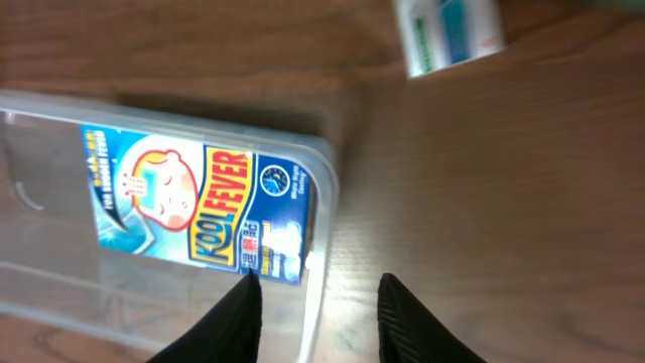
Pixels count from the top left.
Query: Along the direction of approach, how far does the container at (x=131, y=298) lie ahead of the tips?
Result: 168 millimeters forward.
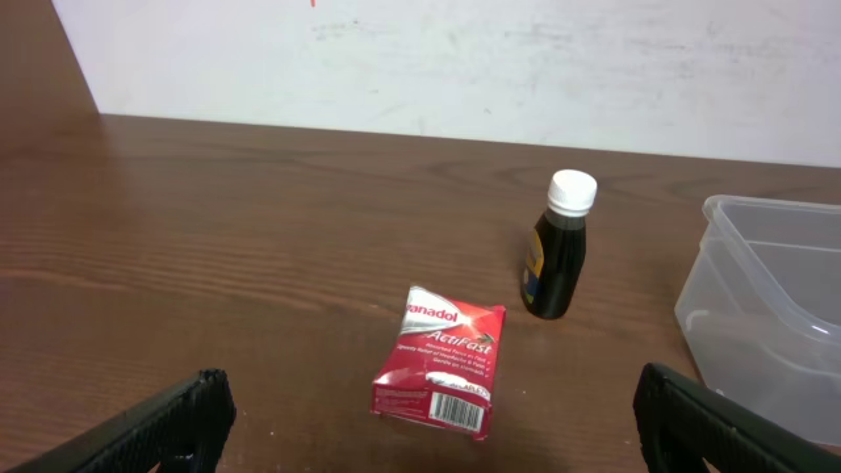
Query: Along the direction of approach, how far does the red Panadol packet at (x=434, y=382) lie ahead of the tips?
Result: 109 millimeters forward.
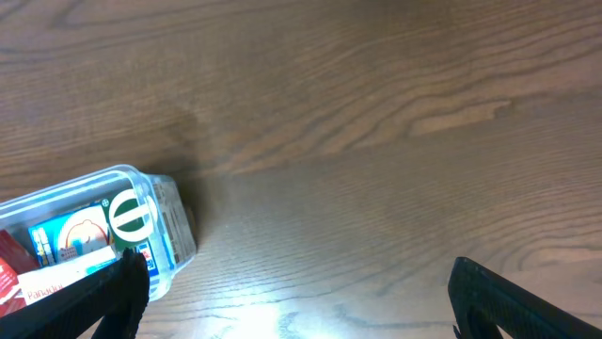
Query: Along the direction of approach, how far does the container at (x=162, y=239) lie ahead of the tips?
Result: 171 millimeters forward.
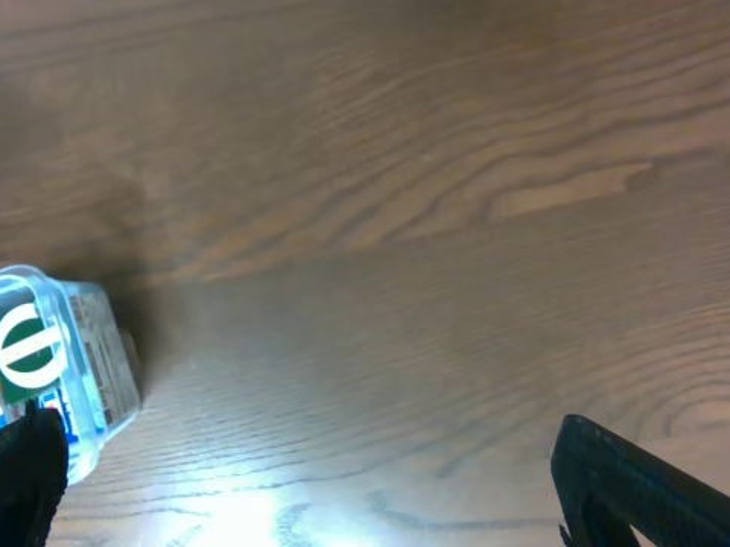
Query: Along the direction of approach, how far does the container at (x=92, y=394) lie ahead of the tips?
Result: 173 millimeters forward.
